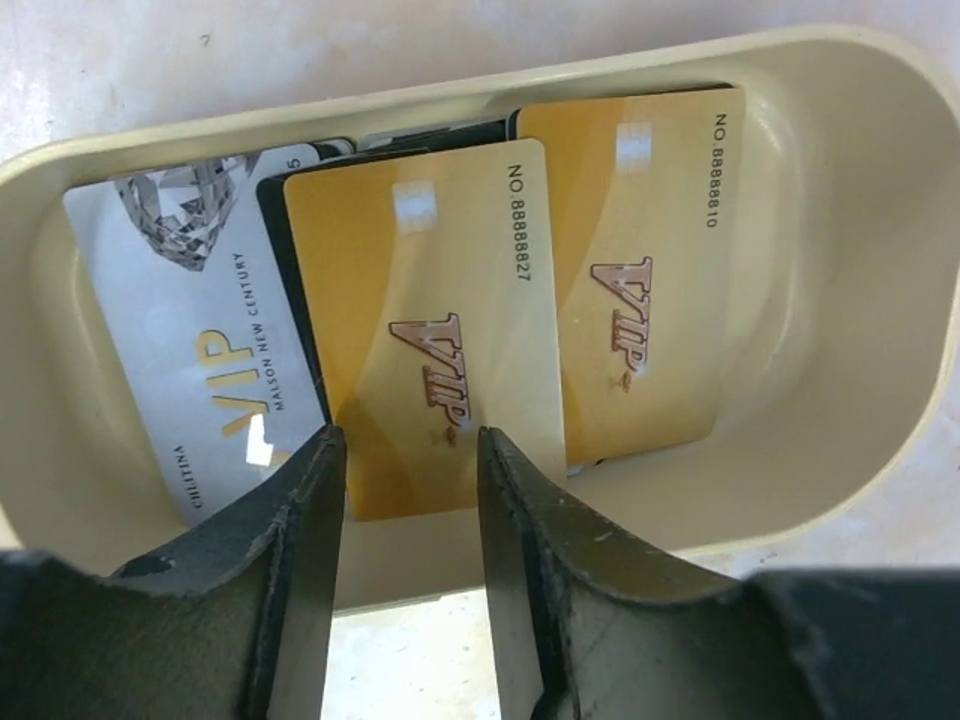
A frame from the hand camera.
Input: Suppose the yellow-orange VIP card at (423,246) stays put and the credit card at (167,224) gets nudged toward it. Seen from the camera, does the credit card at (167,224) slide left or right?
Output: right
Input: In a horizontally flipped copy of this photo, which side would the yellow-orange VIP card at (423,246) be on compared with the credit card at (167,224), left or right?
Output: left
